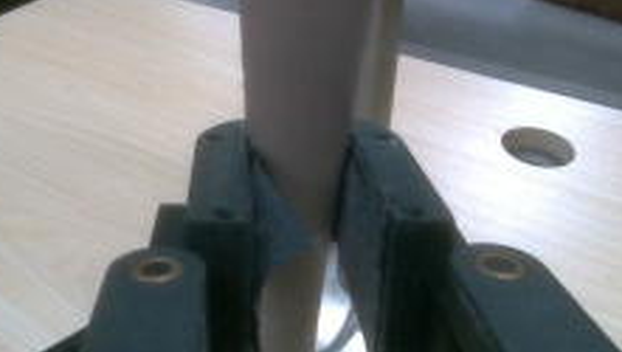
How far back from the spot at pixel (218, 280) is the spot at pixel (538, 201) along the optical axis, in centimeters? No need to be exact. -> 34 cm
